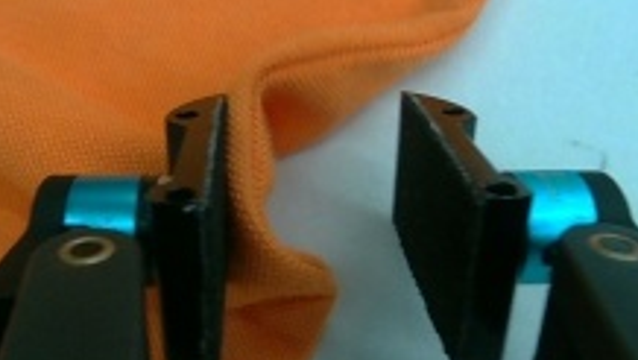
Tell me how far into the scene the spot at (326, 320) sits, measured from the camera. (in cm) About 10.7 centimeters
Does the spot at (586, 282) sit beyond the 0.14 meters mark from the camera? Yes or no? No
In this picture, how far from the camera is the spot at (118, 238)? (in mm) About 76 millimeters
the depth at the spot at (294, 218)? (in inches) About 4.7 inches
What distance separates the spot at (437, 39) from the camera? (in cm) About 13.2 centimeters
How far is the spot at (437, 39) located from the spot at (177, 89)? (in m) About 0.060 meters
